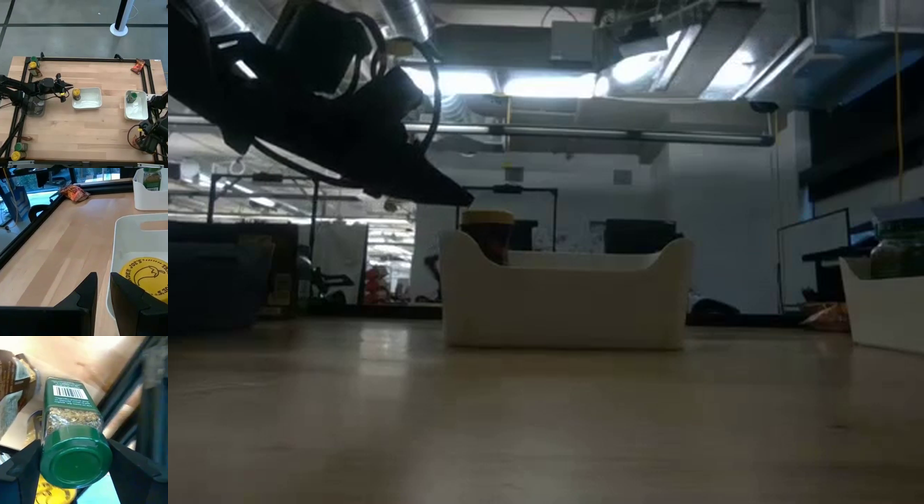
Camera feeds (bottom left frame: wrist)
Given the spot at pixel 96,373 and the spot at pixel 60,478, return the one farther from the camera. -> spot at pixel 96,373
the green lid @ 73,429 further than 20 centimeters from cam
Answer yes or no. -> No
Check if the spot at pixel 82,362 is closer to camera than the spot at pixel 42,465. Answer yes or no. -> No
Work out how far the spot at pixel 119,488 is from the camera's viewpoint. Report lengths in cm. No need to be exact. -> 10
whats closer to the camera the spot at pixel 16,430 or the spot at pixel 52,476 -> spot at pixel 52,476
